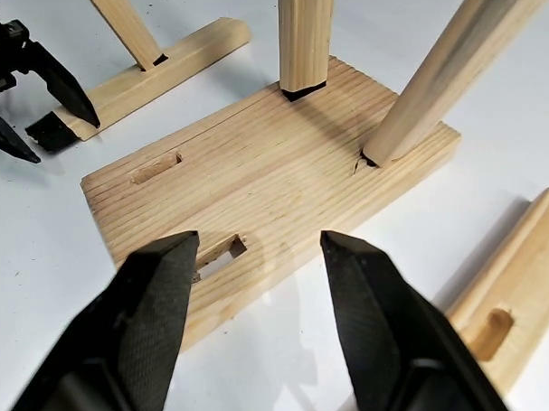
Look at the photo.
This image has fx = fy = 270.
Estimate how far from the lens the surface at (x=321, y=202) is.
Answer: It's roughly 163 mm from the lens.
Could you estimate how far the surface at (x=473, y=337) is from the camera?
Answer: Approximately 125 mm.
how far away is the surface at (x=282, y=148) from the camera in this shot
Answer: I'd say 188 mm.
What depth would a depth sensor at the camera report for the surface at (x=415, y=246)?
Answer: Depth: 172 mm.
What is the distance between the camera and the surface at (x=256, y=288)?
Answer: The camera is 149 mm from the surface at (x=256, y=288).
Going by depth from the camera, is the surface at (x=212, y=319) the nearer one relative to the surface at (x=242, y=100)?
Answer: Yep
